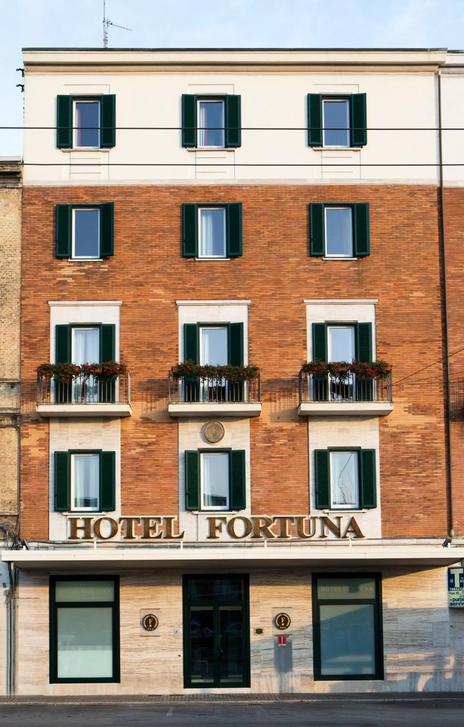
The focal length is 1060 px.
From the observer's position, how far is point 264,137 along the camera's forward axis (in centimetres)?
3306

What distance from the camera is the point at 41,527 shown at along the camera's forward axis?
102 feet

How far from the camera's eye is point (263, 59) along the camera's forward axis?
33.0 meters

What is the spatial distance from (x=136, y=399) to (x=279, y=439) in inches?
173

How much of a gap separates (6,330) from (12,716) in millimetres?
11358

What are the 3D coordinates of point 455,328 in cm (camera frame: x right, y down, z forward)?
(680, -107, 3244)

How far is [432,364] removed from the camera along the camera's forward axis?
1270 inches

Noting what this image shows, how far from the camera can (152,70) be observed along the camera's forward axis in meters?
33.2

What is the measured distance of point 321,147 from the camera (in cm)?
3297

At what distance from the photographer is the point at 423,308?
32.5 m

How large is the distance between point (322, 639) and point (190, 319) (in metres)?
10.2

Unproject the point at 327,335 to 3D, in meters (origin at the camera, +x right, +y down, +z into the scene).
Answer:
(2.90, -0.86, 32.31)

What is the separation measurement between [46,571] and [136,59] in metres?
15.8

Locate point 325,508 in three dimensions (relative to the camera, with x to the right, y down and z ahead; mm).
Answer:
(2752, 4254, 31312)

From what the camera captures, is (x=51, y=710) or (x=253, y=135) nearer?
(x=51, y=710)

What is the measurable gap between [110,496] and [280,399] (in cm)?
580

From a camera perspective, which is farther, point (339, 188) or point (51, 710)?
point (339, 188)

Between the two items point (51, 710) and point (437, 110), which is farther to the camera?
point (437, 110)

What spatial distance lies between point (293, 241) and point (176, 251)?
11.8ft

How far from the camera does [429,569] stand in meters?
31.1

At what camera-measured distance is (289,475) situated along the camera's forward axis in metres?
31.5
